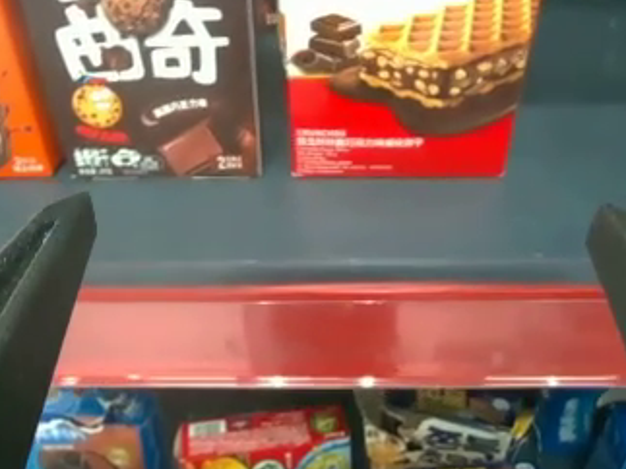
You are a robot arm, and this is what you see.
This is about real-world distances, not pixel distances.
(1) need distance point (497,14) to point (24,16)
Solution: roughly 7.4 in
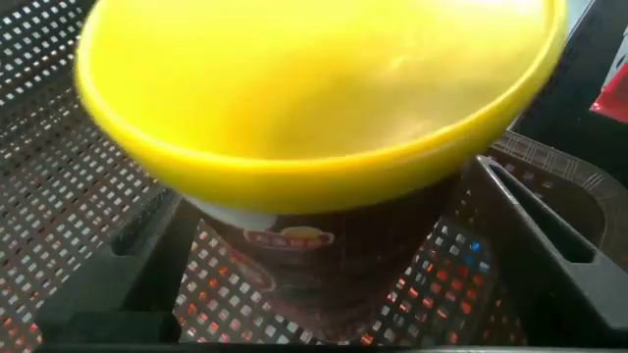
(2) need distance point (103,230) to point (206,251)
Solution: roughly 3.7 in
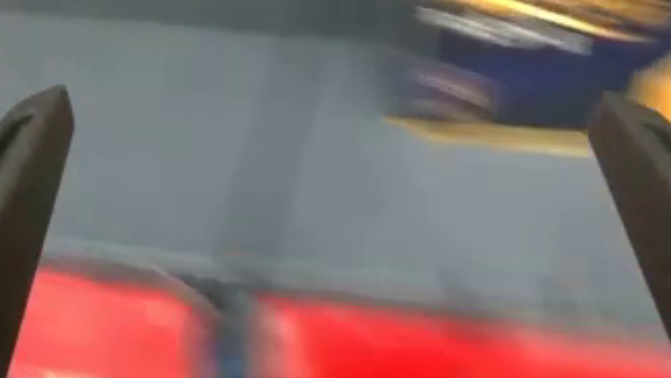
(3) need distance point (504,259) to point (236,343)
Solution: roughly 3.7 in
